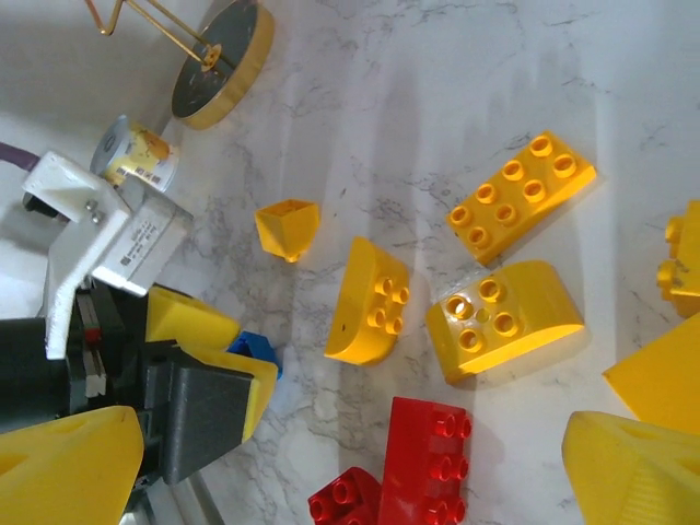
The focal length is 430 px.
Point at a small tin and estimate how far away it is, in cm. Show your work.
Location: (129, 150)
Edge pixels: (102, 139), (171, 182)
Apparent size = √((171 - 102)² + (182 - 139)²) = 81 px
True size ≈ 8.8 cm
Depth = focal length · true size / apparent size = 430 · 8.8 / 81 = 46.7 cm
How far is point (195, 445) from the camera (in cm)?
18.9
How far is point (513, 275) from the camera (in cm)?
17.9
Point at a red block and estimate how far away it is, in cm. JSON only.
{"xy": [427, 467], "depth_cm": 16.2}
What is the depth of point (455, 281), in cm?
21.6
